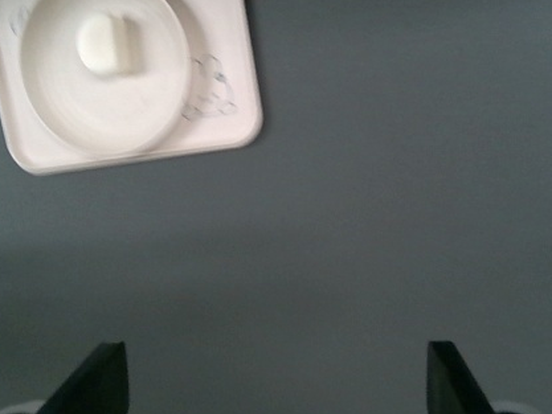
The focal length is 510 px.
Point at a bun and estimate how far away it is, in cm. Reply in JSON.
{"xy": [113, 42], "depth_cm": 51.3}
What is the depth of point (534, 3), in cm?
48.2
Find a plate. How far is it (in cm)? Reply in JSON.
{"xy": [159, 118], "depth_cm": 55.8}
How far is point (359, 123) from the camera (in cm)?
52.8
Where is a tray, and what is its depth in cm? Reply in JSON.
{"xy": [238, 5], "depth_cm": 51.8}
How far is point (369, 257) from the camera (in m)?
0.552
